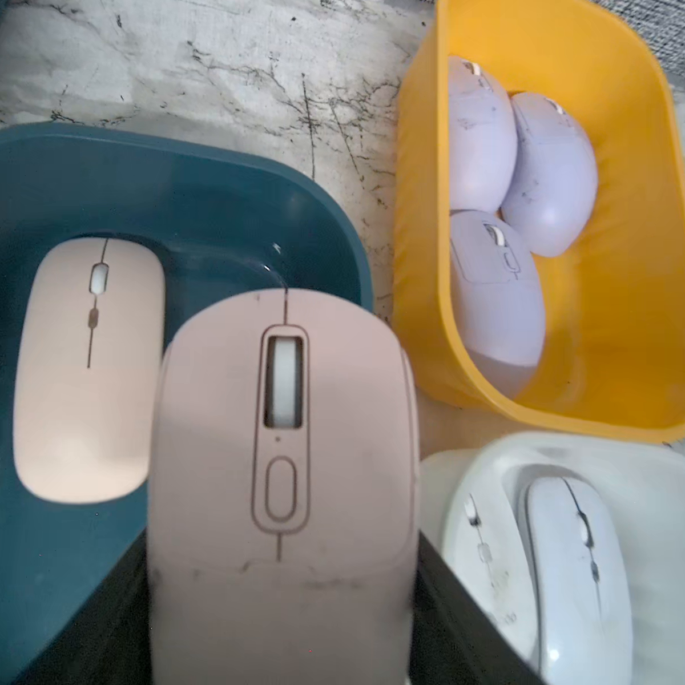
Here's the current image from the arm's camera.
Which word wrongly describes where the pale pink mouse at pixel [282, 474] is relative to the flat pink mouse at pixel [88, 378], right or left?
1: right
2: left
2
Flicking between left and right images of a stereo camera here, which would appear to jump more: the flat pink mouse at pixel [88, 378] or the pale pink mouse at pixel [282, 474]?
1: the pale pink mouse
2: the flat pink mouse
1
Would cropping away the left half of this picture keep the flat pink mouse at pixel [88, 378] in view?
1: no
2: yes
1
